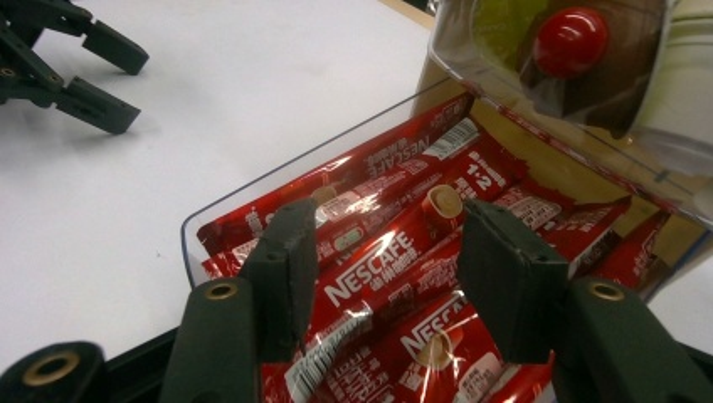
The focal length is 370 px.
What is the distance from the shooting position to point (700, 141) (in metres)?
0.100

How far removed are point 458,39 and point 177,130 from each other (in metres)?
0.204

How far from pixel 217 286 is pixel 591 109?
0.379 ft

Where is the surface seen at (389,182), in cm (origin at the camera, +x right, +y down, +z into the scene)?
(1.5, -0.8, 16.0)

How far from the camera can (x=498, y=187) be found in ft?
0.543

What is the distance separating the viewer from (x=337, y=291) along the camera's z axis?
130 millimetres

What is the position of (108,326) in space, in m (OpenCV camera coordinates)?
(-0.112, 0.057, 0.164)

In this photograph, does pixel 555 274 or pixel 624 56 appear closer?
pixel 555 274

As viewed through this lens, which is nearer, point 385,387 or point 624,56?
point 624,56

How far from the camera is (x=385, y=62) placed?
0.365m

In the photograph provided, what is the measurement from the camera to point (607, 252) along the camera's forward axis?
0.134 metres

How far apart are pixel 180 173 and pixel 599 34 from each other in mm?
223

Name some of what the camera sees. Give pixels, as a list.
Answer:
- clear tray (278, 180)

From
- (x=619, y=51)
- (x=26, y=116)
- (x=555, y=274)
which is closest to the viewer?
(x=555, y=274)

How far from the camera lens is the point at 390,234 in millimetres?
142

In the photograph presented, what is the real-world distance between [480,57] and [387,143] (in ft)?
0.170

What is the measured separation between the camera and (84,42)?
27.7 cm

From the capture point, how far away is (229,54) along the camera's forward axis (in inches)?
13.41
